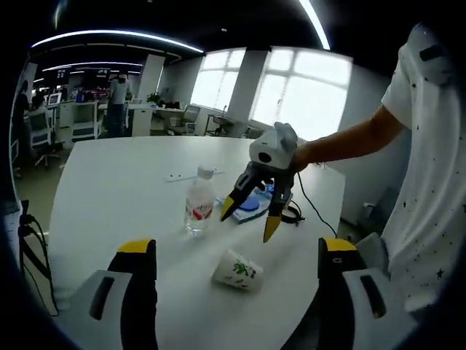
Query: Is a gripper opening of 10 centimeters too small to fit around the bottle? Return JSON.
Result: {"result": false}
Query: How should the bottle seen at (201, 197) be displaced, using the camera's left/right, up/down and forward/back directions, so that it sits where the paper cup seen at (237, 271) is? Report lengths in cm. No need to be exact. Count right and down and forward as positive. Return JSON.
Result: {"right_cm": 7, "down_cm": 12, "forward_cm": -7}
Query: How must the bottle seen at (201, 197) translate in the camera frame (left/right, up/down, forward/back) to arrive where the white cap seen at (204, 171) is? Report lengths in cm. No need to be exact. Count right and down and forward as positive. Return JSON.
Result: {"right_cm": 1, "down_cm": -5, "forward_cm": -1}
